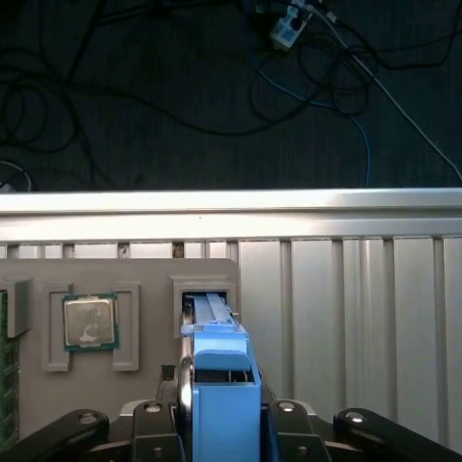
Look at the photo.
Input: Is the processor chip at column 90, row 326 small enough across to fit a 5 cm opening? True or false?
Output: true
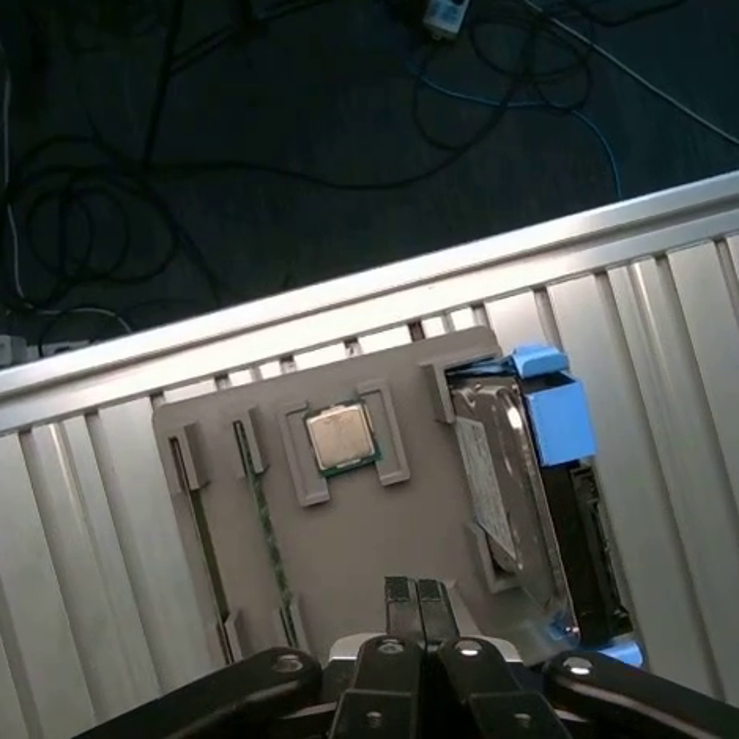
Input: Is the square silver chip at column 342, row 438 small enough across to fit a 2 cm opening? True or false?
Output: false
